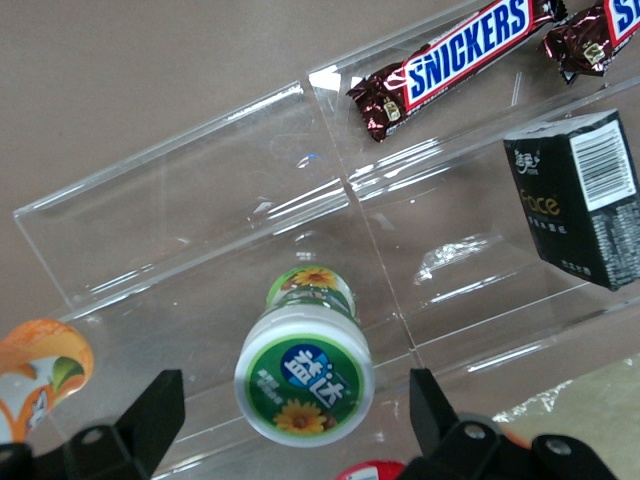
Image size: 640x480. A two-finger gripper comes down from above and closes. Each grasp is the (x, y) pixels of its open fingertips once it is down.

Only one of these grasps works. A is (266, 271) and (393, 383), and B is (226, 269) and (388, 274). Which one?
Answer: A

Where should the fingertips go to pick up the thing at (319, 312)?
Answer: [[224, 340], [390, 361]]

